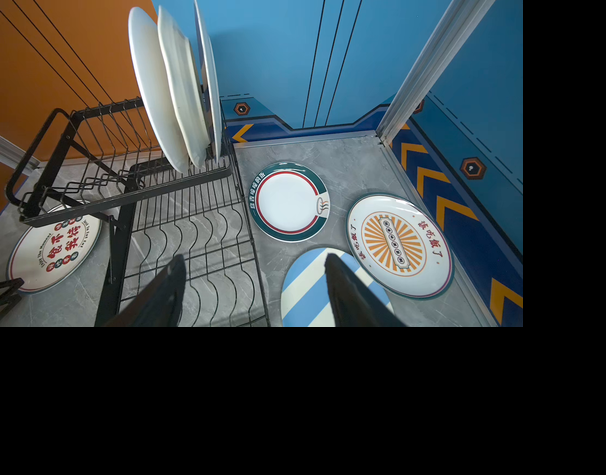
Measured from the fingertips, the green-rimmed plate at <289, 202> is 15 in away.
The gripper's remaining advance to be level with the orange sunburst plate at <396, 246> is 8 in.
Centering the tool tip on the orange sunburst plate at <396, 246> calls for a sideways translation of 12 in to the right.
